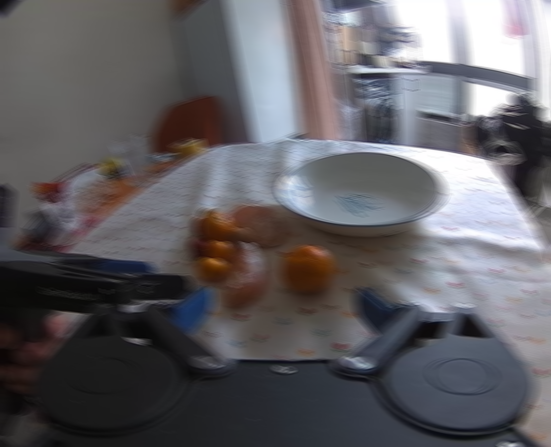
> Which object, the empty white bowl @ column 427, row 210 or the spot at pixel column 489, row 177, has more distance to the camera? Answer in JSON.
{"value": "spot at pixel column 489, row 177"}
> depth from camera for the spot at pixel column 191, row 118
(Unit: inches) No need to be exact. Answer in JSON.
{"value_in": 48}
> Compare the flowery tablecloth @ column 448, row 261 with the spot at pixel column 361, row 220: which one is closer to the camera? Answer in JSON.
{"value": "flowery tablecloth @ column 448, row 261"}
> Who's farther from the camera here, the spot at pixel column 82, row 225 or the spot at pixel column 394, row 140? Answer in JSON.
{"value": "spot at pixel column 394, row 140"}
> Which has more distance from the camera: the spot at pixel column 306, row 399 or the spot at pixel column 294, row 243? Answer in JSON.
{"value": "spot at pixel column 294, row 243"}
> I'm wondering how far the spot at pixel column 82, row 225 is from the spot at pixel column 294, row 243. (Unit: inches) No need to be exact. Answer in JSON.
{"value_in": 20}
